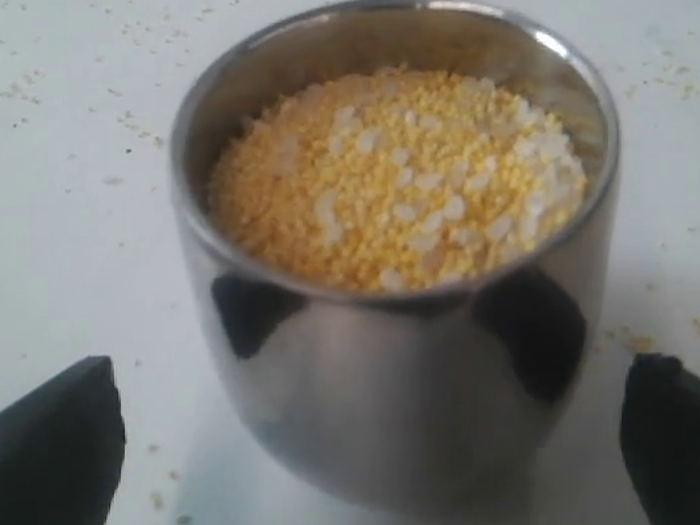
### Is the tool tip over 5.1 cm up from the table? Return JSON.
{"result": false}

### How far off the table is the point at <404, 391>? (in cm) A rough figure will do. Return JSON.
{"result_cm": 6}

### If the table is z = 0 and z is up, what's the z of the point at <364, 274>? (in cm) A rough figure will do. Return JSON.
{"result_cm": 7}

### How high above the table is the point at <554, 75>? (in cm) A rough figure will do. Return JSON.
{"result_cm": 7}

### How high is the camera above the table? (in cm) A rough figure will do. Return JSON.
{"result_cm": 14}

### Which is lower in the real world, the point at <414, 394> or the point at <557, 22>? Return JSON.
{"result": "point at <557, 22>"}

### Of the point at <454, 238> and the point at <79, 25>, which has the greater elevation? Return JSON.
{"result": "point at <454, 238>"}

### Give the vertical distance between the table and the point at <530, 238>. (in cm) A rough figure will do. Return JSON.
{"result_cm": 7}

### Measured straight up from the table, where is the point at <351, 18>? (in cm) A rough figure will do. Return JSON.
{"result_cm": 8}

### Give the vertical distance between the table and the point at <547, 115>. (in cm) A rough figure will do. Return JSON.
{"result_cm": 7}

